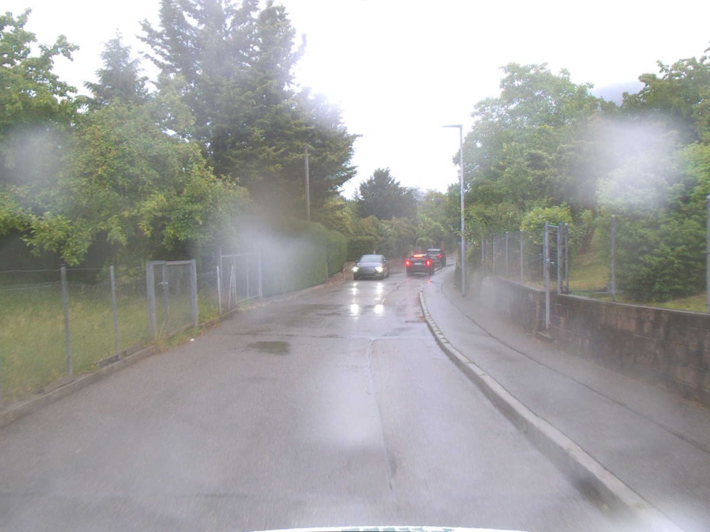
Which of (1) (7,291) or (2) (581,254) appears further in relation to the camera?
(2) (581,254)

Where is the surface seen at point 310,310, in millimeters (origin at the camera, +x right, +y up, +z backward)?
(-1171, -1117, -19019)

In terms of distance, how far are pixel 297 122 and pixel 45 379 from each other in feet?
107

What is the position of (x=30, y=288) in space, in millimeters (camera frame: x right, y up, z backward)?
(-7599, -508, -16861)

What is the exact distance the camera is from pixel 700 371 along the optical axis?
693 cm

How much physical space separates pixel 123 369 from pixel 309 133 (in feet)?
118

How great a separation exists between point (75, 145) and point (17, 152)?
4.72 feet

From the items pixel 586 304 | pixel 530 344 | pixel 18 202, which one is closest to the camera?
pixel 586 304

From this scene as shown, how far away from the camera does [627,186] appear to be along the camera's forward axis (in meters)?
9.92

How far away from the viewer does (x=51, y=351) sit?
844 cm

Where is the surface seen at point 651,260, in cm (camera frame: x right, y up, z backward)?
(401, 7, -966)

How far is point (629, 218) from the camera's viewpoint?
969 cm

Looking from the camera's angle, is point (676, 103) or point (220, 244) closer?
point (220, 244)

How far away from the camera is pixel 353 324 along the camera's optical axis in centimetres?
1572

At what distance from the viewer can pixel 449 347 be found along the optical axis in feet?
40.7

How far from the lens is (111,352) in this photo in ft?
31.7

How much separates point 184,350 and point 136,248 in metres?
7.00

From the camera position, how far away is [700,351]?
6956 millimetres

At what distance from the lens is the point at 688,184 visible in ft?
30.3

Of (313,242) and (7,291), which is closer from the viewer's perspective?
(7,291)

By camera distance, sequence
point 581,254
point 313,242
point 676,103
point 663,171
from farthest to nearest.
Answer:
point 676,103 → point 313,242 → point 581,254 → point 663,171

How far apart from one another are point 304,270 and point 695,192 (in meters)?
21.2

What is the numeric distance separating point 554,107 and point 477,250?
25147 mm
